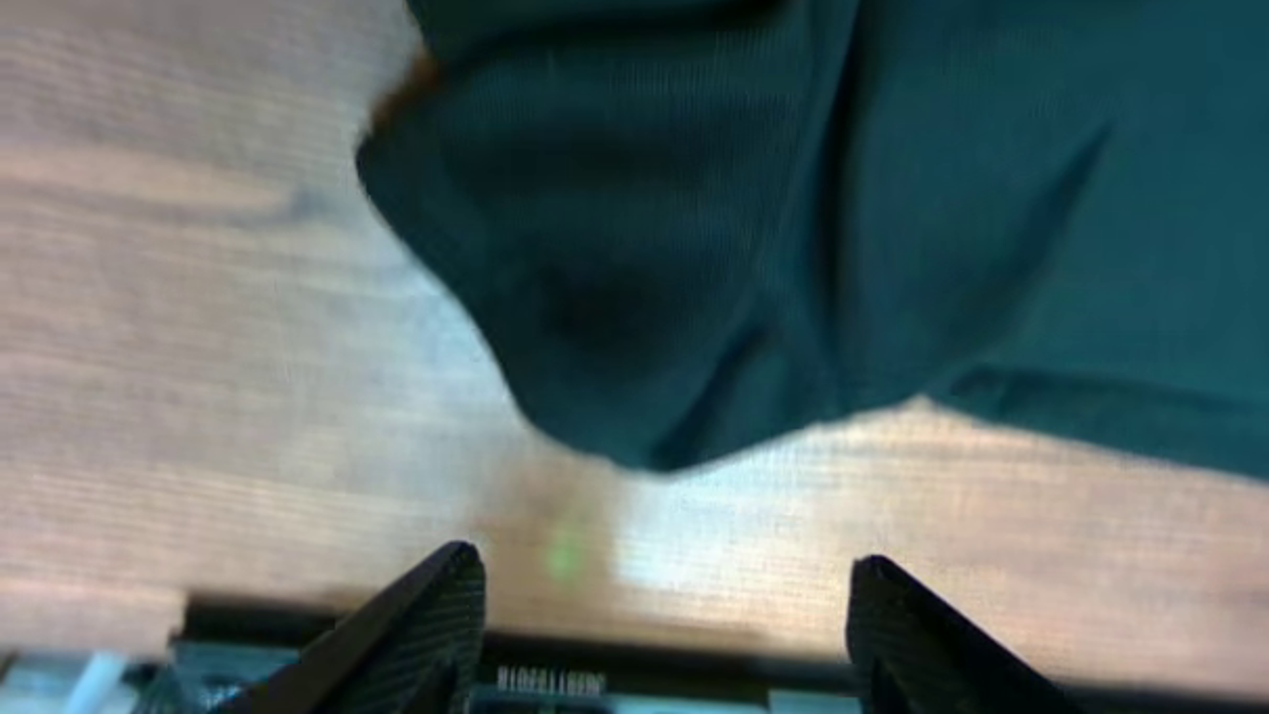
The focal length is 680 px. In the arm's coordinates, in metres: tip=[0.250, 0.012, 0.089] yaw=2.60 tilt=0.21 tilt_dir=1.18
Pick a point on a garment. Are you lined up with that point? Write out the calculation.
Garment: pixel (792, 191)
Going straight down, the gripper lands at: (658, 260)
Error right in the picture ~ 0.032 m
Error up in the picture ~ 0.015 m
Picture right, in the arm's axes = (cos(yaw), sin(yaw)) = (cos(2.60), sin(2.60)) = (-0.857, 0.516)
Picture up, in the arm's axes = (-sin(yaw), cos(yaw)) = (-0.516, -0.857)
Move = error right * picture right + error up * picture up = 0.032 * (-0.857, 0.516) + 0.015 * (-0.516, -0.857) = (-0.035, 0.004) m
New position = tip + move = (0.250, 0.012) + (-0.035, 0.004) = (0.215, 0.016) m
Length of the move = sqrt((-0.035)**2 + 0.004**2) = 0.035 m
Lined up (within 0.02 m)? 0.035 >= 0.02, so no
